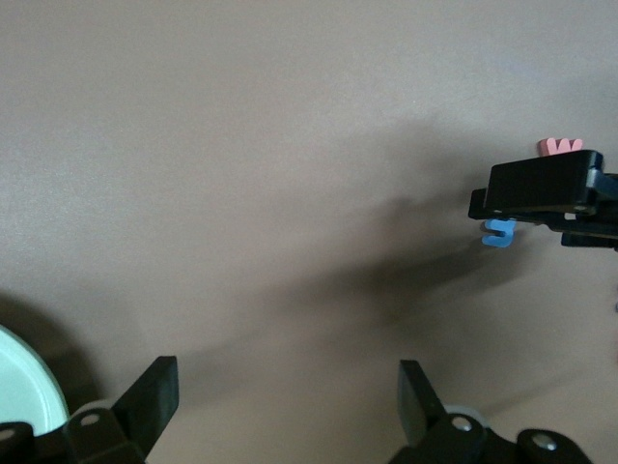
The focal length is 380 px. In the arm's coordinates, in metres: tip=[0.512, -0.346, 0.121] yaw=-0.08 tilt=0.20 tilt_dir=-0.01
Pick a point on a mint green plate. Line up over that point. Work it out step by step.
Mint green plate: pixel (31, 393)
Spot straight below the gripper: (266, 304)
Error right in the picture: about -0.163 m
Error up in the picture: about -0.048 m
Picture right, in the arm's axes = (cos(yaw), sin(yaw)) = (cos(-0.08), sin(-0.08)) = (0.997, -0.080)
Picture up, in the arm's axes = (-sin(yaw), cos(yaw)) = (0.080, 0.997)
Move = error right * picture right + error up * picture up = -0.163 * (0.997, -0.080) + (-0.048) * (0.080, 0.997) = (-0.166, -0.035) m
Goal = tip + move = (0.512, -0.346) + (-0.166, -0.035) = (0.346, -0.381) m
Distance to move = sqrt((-0.166)^2 + (-0.035)^2) = 0.170 m
Lined up already (within 0.02 m)? 0.170 >= 0.02, so no
